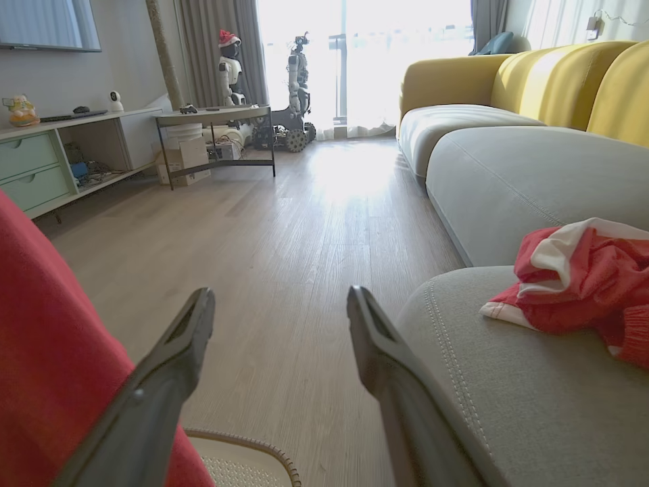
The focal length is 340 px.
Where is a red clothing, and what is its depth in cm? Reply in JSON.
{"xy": [613, 279], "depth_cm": 25.7}
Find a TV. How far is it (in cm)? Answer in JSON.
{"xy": [15, 24], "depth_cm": 171.1}
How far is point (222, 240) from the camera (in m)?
1.488
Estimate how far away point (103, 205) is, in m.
2.144
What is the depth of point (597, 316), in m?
0.264
